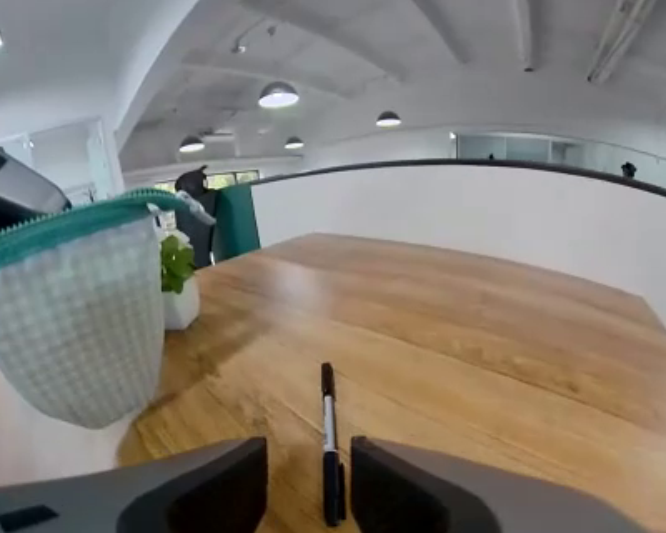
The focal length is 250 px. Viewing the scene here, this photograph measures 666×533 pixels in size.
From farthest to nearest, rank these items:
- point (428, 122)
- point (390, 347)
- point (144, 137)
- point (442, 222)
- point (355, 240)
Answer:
1. point (428, 122)
2. point (144, 137)
3. point (355, 240)
4. point (442, 222)
5. point (390, 347)

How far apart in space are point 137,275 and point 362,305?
0.975 feet

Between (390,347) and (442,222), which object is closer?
(390,347)

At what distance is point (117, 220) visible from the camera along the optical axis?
125 millimetres

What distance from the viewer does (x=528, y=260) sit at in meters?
0.55

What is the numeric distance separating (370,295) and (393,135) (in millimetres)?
5936

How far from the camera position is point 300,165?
5832mm

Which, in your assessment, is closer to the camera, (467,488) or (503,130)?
(467,488)

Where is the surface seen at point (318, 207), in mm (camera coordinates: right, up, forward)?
(-48, 211, 900)

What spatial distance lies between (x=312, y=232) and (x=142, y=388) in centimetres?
82.9

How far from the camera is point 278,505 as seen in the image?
4.40 inches

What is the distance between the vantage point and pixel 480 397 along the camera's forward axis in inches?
7.65

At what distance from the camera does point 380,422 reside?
177 mm

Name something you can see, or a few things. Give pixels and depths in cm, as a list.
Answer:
- black pen (330, 437): 15.8 cm
- hanging pouch (77, 310): 10.8 cm

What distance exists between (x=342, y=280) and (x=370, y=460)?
1.330 feet

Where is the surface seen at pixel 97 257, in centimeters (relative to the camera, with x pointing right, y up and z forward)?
(-14.0, 1.2, 11.6)

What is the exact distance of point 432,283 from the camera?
0.44 meters

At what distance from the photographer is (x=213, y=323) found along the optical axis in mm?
339
